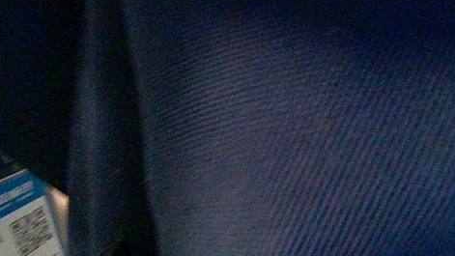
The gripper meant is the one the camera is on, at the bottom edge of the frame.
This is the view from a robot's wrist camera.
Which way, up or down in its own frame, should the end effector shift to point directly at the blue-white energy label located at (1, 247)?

down

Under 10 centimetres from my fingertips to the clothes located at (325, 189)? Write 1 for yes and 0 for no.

1

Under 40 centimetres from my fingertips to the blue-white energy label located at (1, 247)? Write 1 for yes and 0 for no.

1

